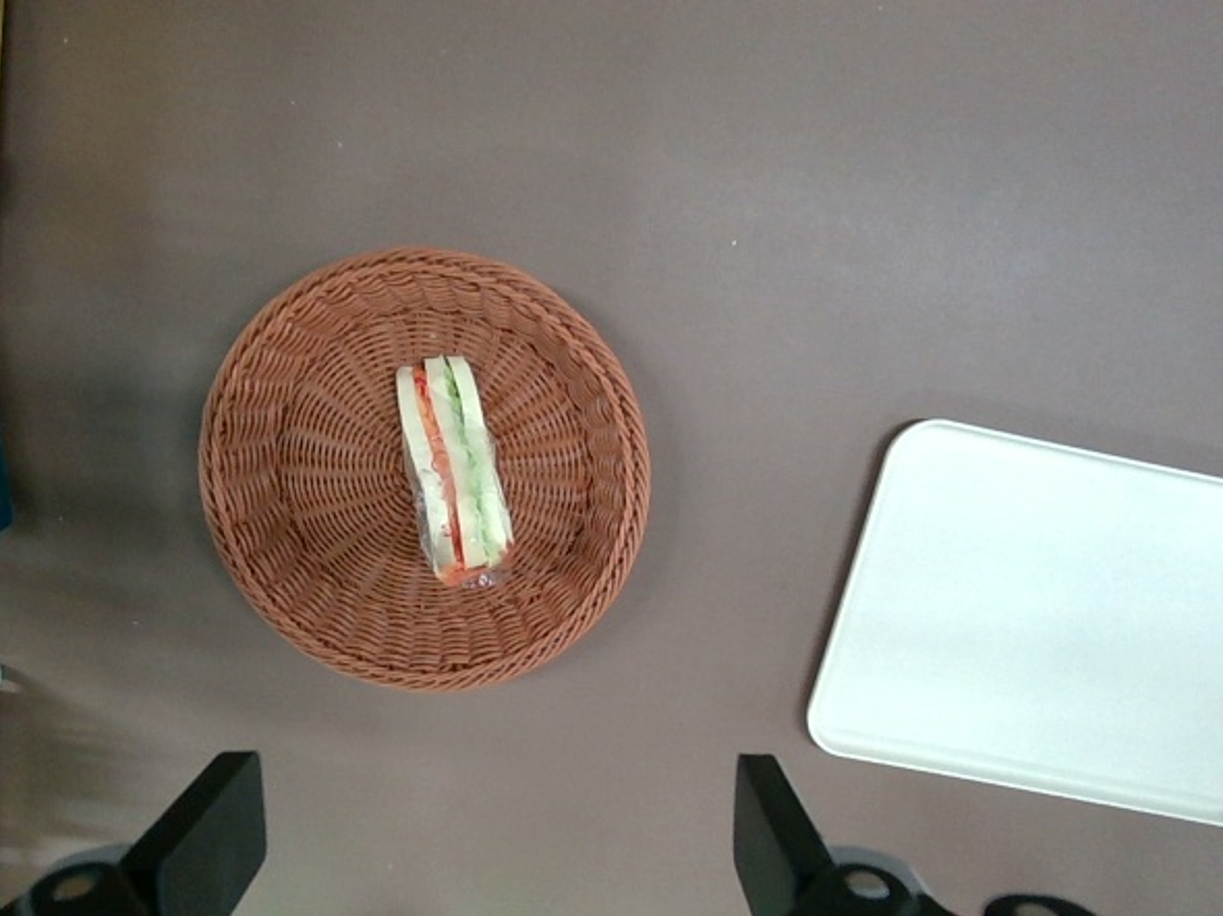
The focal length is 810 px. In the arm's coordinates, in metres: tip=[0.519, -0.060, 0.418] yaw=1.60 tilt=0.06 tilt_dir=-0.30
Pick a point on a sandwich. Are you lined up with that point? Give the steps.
Sandwich: pixel (452, 469)
Where the gripper would land: (554, 456)
Error right in the image: about -0.059 m
Error up in the image: about 0.006 m
Image right, in the arm's axes = (cos(yaw), sin(yaw)) = (cos(1.60), sin(1.60)) = (-0.029, 1.000)
Image up, in the arm's axes = (-sin(yaw), cos(yaw)) = (-1.000, -0.029)
Move = error right * image right + error up * image up = -0.059 * (-0.029, 1.000) + 0.006 * (-1.000, -0.029) = (-0.004, -0.059) m
Target = tip + move = (0.519, -0.060) + (-0.004, -0.059) = (0.515, -0.119) m
Length of the move = sqrt((-0.004)^2 + (-0.059)^2) = 0.059 m
Lined up (within 0.02 m)? 0.059 >= 0.02, so no
